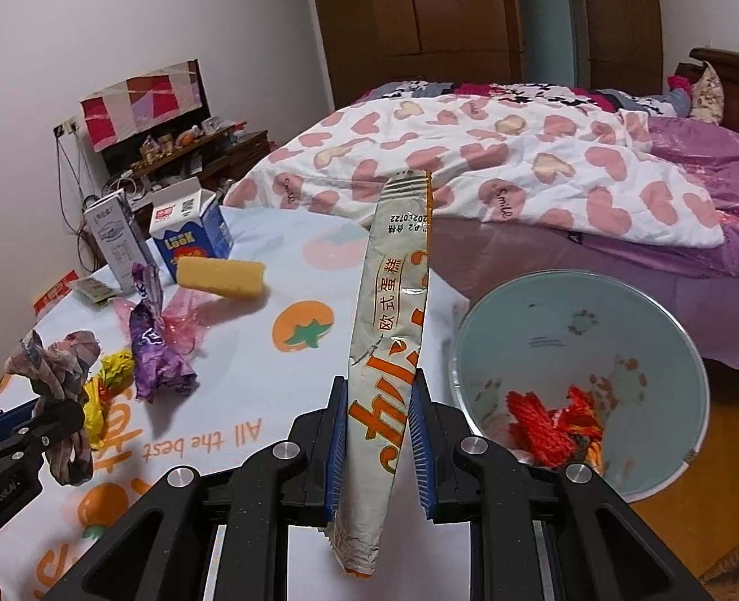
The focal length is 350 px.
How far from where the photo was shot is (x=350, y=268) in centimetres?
32.3

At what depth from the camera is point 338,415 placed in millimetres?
99

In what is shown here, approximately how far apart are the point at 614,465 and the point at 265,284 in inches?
16.63

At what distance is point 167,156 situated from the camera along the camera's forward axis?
1.651 m

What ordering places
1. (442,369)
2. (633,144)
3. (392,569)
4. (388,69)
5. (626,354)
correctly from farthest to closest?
(388,69) > (633,144) > (626,354) > (442,369) > (392,569)

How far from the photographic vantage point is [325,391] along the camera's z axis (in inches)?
8.89

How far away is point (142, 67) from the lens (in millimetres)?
1569

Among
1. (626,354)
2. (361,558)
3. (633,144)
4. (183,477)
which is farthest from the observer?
(633,144)

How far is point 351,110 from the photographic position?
1.176 metres

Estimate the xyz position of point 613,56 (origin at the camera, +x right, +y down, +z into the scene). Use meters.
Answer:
(2.043, -2.039, 1.818)

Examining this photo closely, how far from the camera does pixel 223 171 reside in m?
2.145

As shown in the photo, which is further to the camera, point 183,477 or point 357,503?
point 357,503

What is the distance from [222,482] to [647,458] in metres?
0.335

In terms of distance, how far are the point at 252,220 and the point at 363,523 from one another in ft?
1.478

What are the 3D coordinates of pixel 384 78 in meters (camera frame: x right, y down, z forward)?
(0.153, -2.398, 3.221)

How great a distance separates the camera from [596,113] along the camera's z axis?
88.1cm

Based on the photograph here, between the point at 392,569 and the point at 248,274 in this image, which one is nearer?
the point at 392,569

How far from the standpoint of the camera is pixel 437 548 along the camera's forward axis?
15.2 centimetres

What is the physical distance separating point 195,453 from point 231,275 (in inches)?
6.34

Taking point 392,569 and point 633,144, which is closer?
point 392,569

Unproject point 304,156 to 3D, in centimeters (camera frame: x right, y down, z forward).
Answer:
(-18.7, -41.3, 93.0)

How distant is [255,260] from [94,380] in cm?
22.2

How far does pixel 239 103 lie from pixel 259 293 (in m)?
2.969
